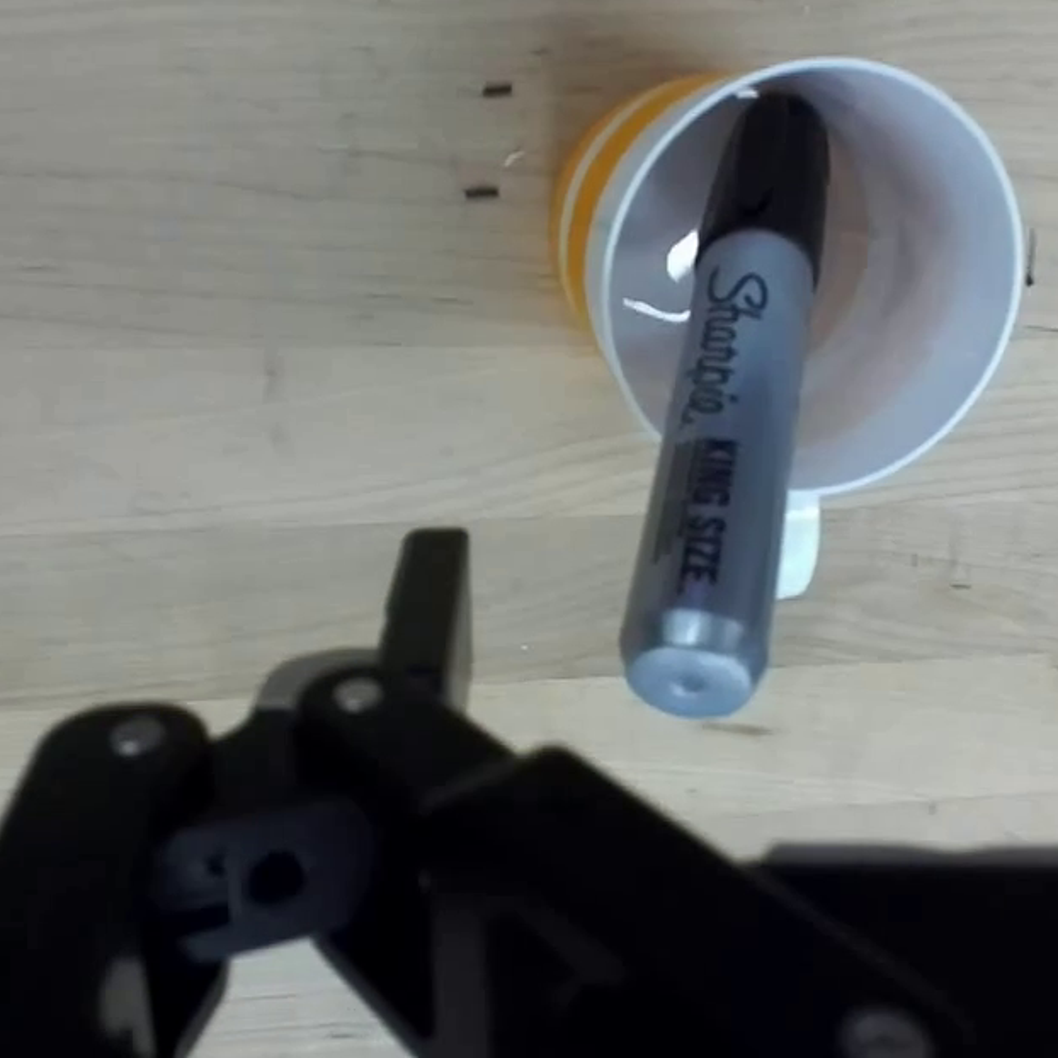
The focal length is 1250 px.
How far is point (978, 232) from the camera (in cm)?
21.6
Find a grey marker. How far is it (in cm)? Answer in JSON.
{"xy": [708, 558], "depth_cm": 17.1}
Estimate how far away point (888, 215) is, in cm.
24.3
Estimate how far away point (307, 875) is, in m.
0.115
